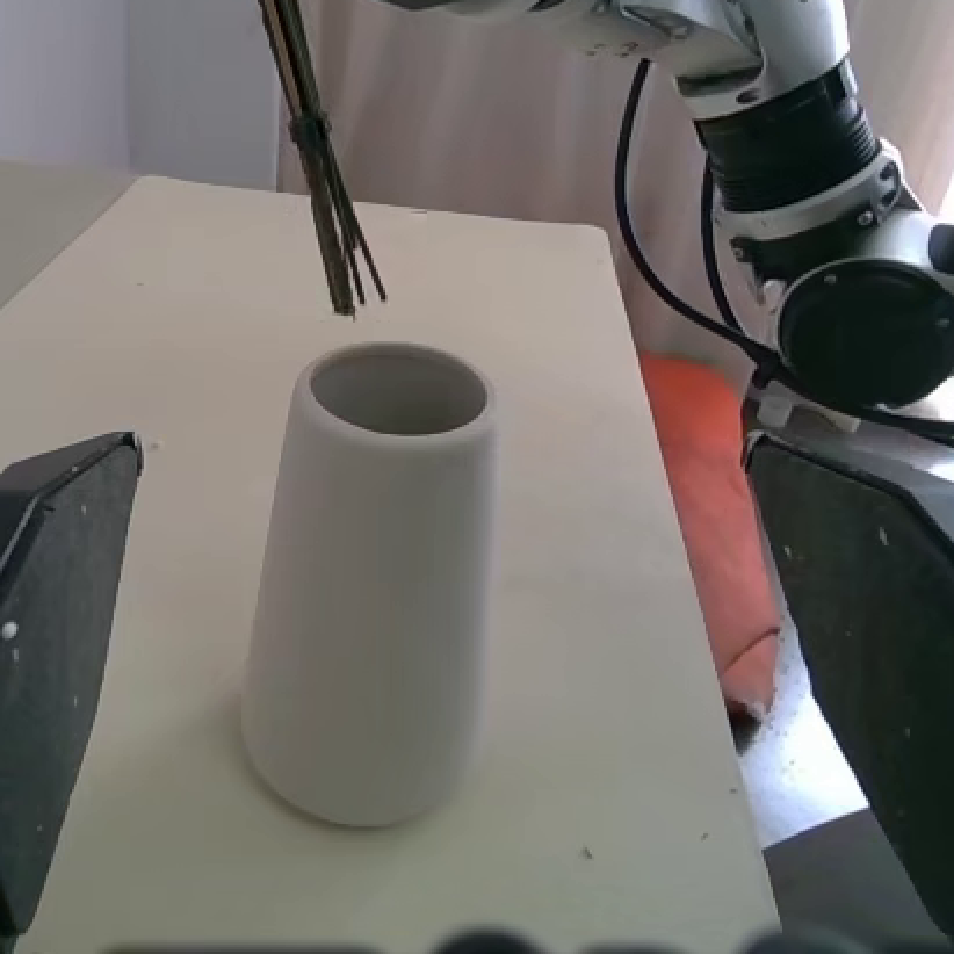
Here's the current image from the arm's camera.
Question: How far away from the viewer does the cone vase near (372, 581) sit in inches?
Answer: 9.7 inches

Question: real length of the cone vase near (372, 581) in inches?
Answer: 5.9 inches

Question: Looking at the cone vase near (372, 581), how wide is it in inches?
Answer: 2.6 inches

